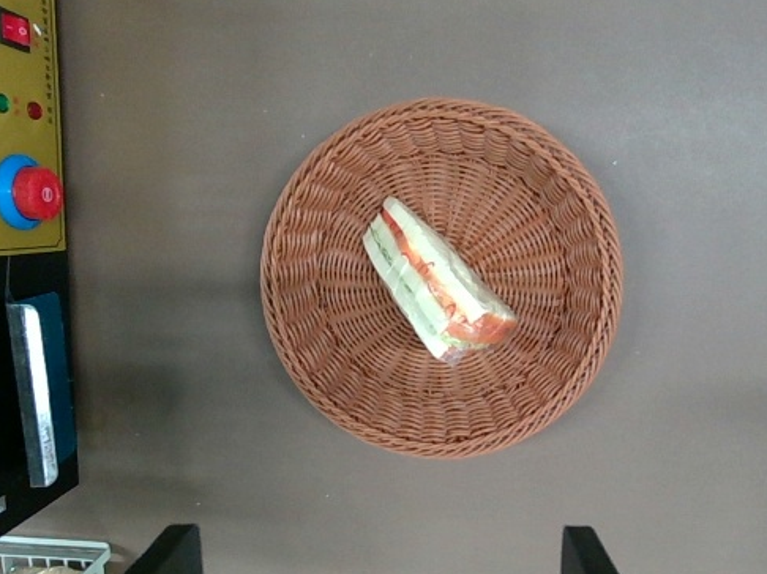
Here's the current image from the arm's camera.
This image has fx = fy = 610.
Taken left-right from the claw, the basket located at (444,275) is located 0.023 meters to the right.
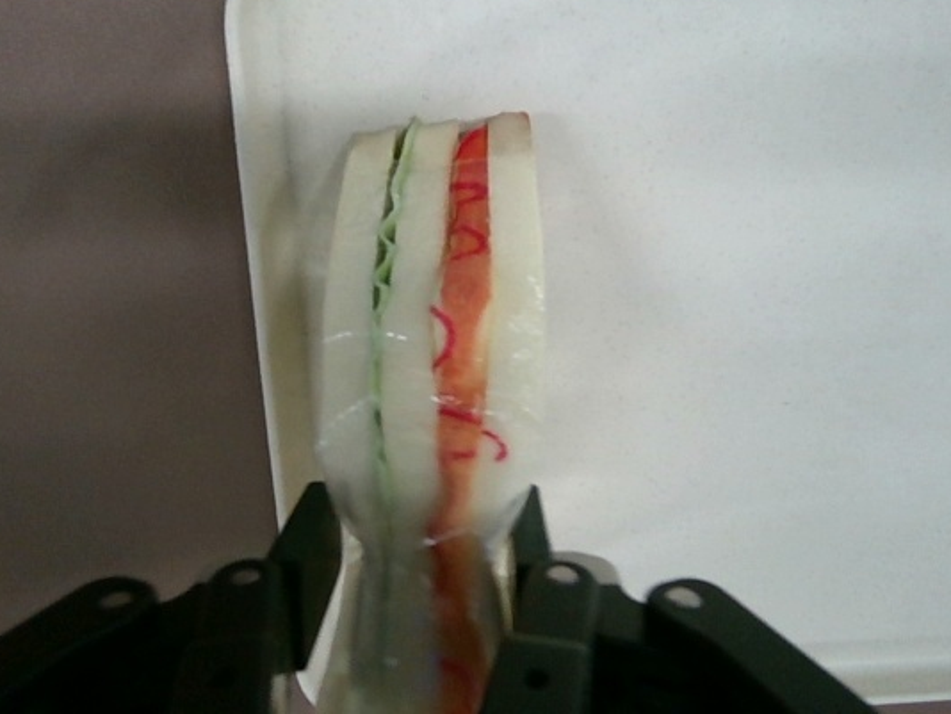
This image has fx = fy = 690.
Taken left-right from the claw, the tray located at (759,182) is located 0.095 meters to the right.
